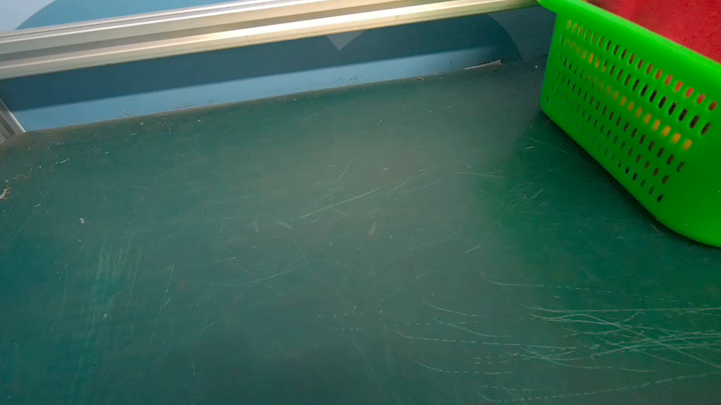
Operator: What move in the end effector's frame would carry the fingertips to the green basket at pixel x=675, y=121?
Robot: right 205 millimetres; up 49 millimetres; forward 123 millimetres
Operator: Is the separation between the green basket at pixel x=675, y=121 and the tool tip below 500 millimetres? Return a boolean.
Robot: true
